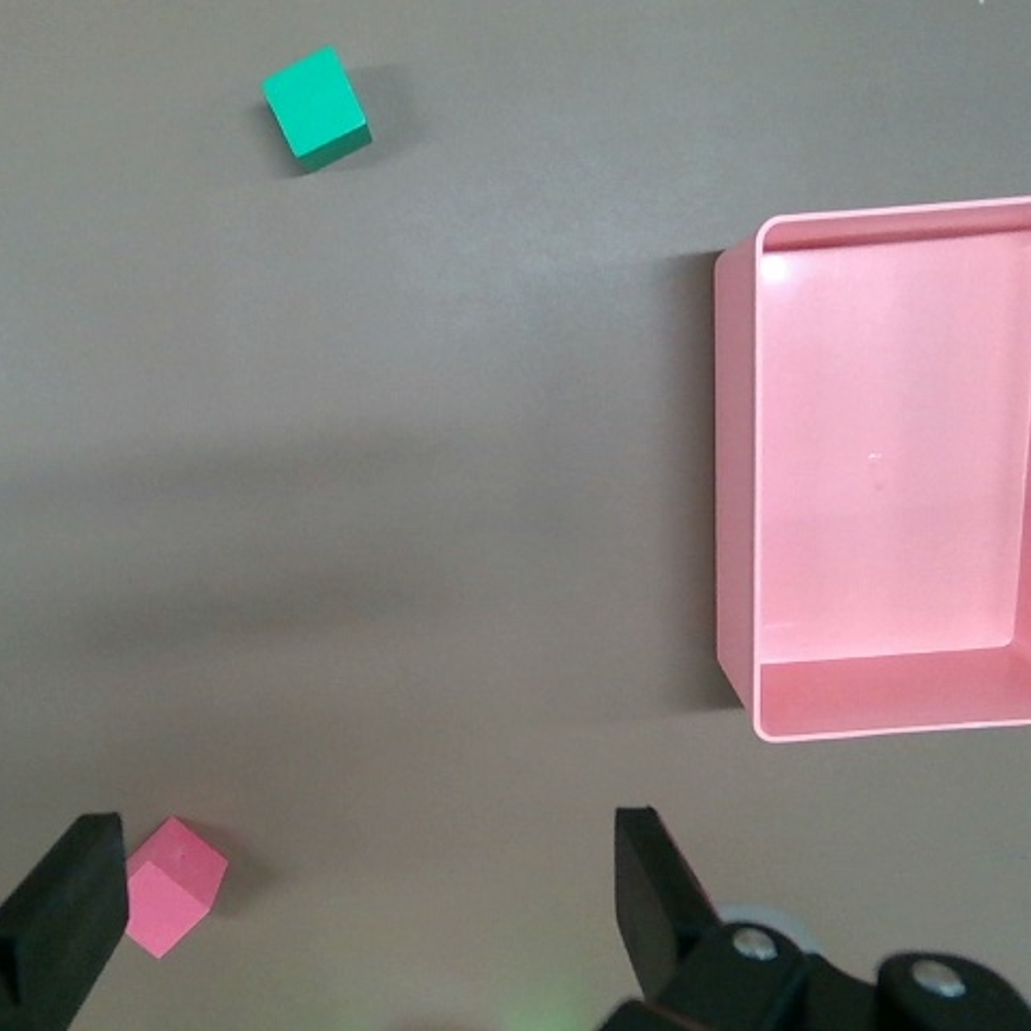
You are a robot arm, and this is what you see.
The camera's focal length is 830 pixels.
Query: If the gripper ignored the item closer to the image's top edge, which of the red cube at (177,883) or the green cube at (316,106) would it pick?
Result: the red cube
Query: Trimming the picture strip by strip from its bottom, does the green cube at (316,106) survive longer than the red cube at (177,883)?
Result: yes
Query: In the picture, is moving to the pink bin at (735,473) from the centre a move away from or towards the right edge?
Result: towards
